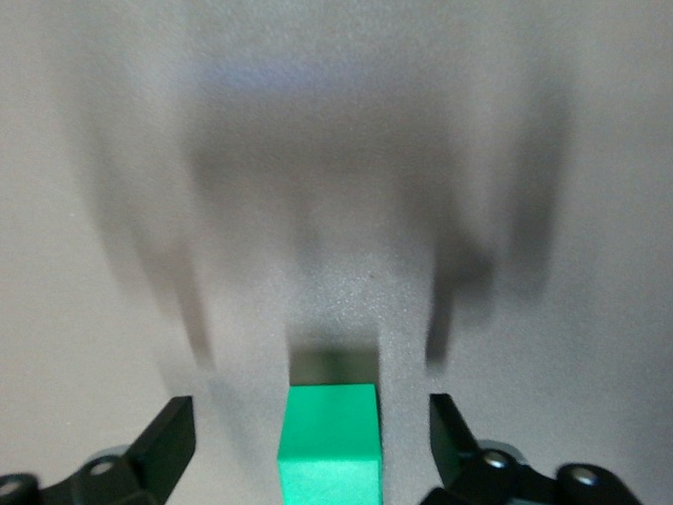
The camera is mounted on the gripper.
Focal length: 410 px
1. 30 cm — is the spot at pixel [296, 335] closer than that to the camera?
yep
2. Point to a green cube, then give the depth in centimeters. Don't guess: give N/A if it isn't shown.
[329, 441], 13.7 cm
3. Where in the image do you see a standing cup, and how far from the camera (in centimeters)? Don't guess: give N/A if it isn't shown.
N/A
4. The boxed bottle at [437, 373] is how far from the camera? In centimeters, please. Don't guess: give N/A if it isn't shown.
N/A
